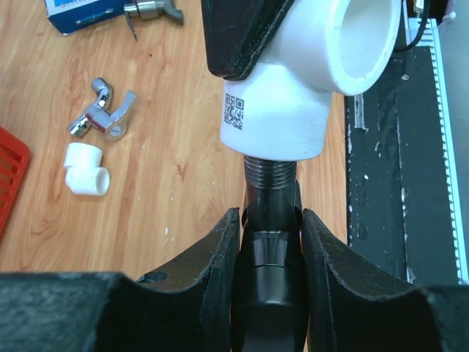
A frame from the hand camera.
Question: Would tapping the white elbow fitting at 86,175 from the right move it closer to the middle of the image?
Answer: no

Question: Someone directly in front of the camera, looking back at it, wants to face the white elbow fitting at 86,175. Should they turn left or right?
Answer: right

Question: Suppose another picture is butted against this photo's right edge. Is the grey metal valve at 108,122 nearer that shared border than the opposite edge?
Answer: no

